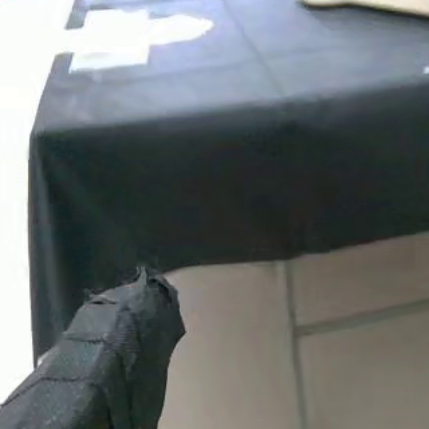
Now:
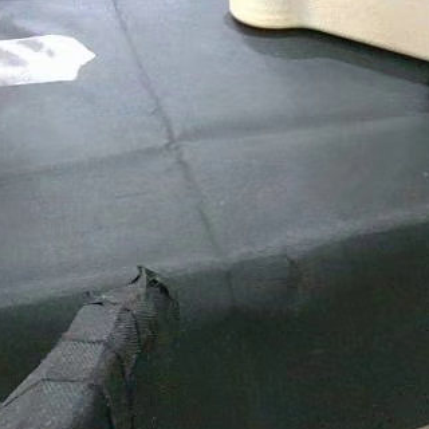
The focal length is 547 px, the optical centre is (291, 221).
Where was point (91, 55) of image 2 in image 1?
[211, 24]
